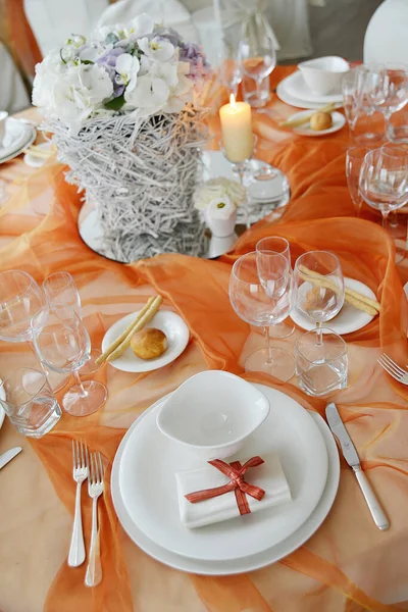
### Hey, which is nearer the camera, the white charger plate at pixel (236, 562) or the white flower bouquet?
white charger plate

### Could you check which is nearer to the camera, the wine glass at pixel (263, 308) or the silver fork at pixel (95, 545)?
silver fork

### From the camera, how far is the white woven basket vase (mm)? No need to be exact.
1477

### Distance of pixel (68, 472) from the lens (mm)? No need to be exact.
1194

